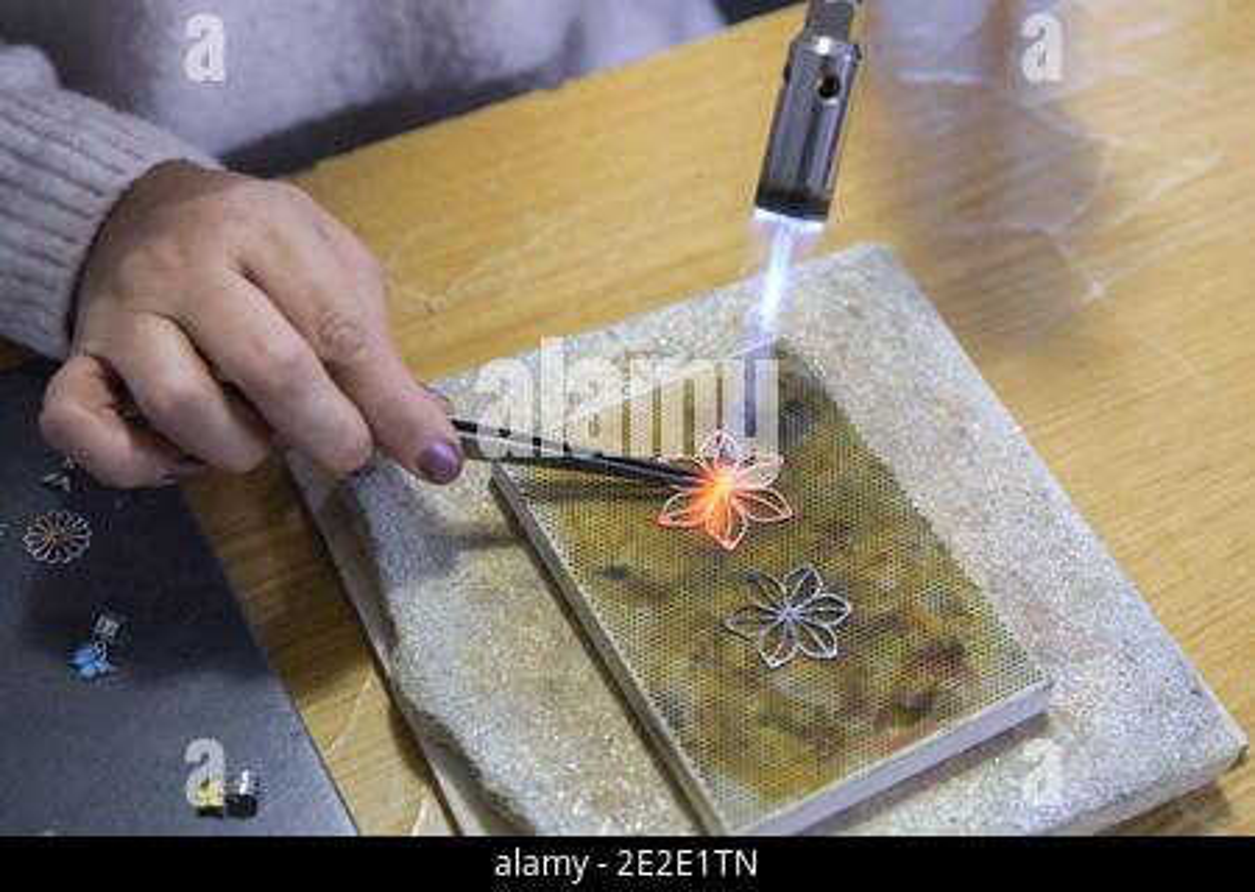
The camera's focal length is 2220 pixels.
Q1. I want to know how far the wire flower shape @ <726, 491> is from the camera.
A1. 75.8 cm

Q2. I want to know how far the soldering block @ <938, 455> is from the camera.
A2. 78.9 cm

Q3. I want to know how far the small silver jewelry piece @ <790, 617> is from the camera.
A3. 72.9 cm

Q4. I want to know how far the metal tweezers @ <561, 455> is from the camera.
A4. 75.2 cm

